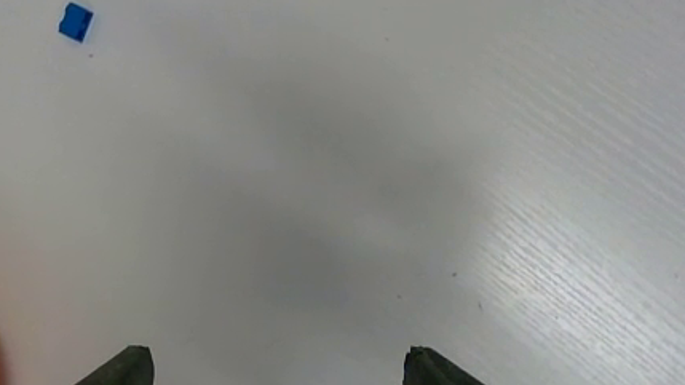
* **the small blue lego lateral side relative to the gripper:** left
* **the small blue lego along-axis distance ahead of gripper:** 208 millimetres
